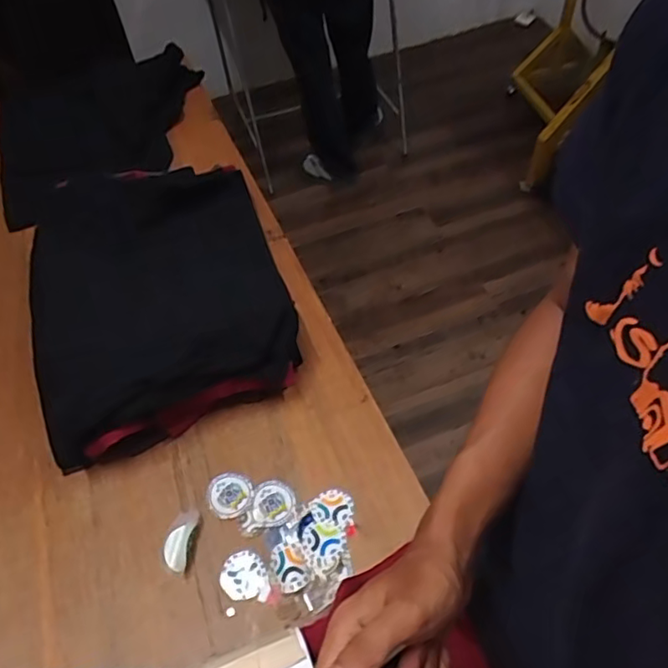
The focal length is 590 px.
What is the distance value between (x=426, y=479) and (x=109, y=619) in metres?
1.063

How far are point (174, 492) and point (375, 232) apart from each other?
1.653m

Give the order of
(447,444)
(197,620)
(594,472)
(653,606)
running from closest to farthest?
(653,606) → (594,472) → (197,620) → (447,444)

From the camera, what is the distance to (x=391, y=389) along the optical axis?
1.786m

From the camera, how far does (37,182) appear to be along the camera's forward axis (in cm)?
104.8

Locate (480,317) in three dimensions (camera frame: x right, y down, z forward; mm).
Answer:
(494, -55, 1983)

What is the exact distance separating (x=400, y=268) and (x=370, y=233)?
22.6 cm

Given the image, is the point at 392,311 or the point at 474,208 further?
the point at 474,208

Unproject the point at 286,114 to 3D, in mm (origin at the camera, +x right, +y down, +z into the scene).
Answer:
(-200, -927, 2487)

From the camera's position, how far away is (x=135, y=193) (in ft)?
3.424

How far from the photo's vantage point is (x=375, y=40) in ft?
8.753

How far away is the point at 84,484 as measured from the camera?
0.808m

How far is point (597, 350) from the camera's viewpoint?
36.2 centimetres

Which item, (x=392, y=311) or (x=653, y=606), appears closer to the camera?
(x=653, y=606)

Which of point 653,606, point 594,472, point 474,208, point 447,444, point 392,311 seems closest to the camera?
point 653,606

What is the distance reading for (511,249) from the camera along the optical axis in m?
2.170

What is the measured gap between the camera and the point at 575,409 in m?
0.385

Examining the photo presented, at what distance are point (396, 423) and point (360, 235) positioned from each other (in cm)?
86.0

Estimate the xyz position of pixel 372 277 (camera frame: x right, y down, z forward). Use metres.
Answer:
(0.139, -0.202, 2.105)

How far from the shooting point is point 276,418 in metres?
0.850

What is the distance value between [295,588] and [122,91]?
1.237 metres

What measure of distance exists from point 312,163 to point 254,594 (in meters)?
2.102
